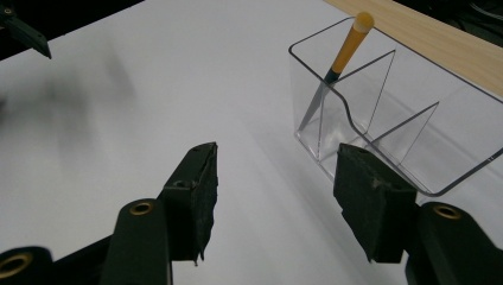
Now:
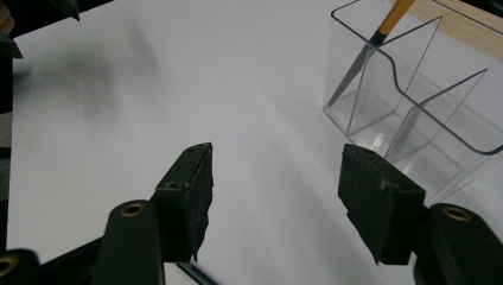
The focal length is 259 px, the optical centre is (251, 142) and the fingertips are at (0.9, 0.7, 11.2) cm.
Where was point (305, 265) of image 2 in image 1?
out of view
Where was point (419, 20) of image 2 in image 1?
[372, 56]
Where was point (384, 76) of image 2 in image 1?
[340, 112]
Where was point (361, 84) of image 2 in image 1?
[322, 117]
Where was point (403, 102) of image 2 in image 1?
[358, 139]
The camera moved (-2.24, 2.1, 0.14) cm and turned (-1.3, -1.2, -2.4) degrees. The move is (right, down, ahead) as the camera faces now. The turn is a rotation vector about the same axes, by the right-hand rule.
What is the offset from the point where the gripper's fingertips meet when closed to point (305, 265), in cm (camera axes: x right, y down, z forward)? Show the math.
In image 1: out of view, so can't triangulate
Estimated depth: about 18.5 cm
Right of the camera = (x - centre x) * depth / focal length = (305 - 251) * 18.5 / 259 = 3.9 cm
Down from the camera = (y - centre y) * depth / focal length = (265 - 142) * 18.5 / 259 = 8.8 cm
Offset = (right, down, depth) - fingertips = (3.9, 8.8, 18.5) - (0.9, 0.7, 11.2) = (3.0, 8.1, 7.3) cm
Between the fingers? no
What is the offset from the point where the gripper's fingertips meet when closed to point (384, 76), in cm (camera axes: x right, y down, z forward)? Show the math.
In image 1: (340, 112)
Lens distortion: small
Without the rotation = (340, 112) rotated by (1.3, 1.2, 2.4) degrees = (348, 110)
Parallax in x = 348 - 384 = -36 px
Pixels from centre = 348 - 251 = 97 px
Depth = (focal length * move right - pixels from centre * move ahead) / parallax = (259 * (-2.24) - 97 * 0.14) / (-36) = (-580.16 - 13.58) / (-36) = -593.74 / (-36) = 16.5 cm
Right of the camera = (x - centre x) * depth / focal length = (384 - 251) * 16.5 / 259 = 8.5 cm
Down from the camera = (y - centre y) * depth / focal length = (76 - 142) * 16.5 / 259 = -4.2 cm
Offset = (right, down, depth) - fingertips = (8.5, -4.2, 16.5) - (0.9, 0.7, 11.2) = (7.6, -4.9, 5.3) cm
Between the fingers? no
